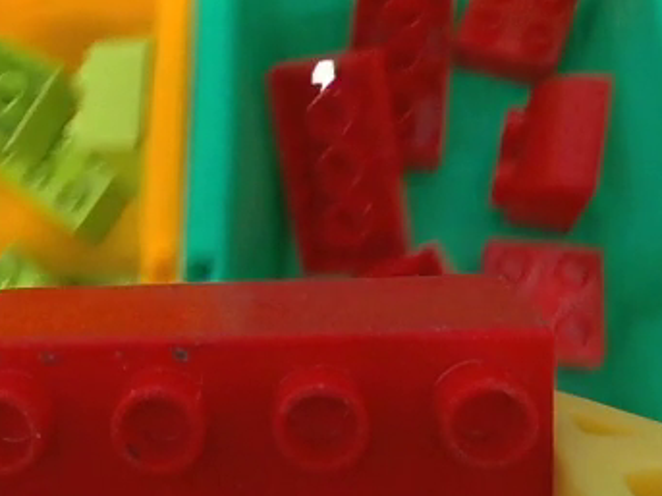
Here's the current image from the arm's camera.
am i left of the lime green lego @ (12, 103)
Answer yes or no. No.
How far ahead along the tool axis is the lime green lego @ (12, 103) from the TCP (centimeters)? 16.0
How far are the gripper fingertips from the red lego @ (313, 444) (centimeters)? 3.1
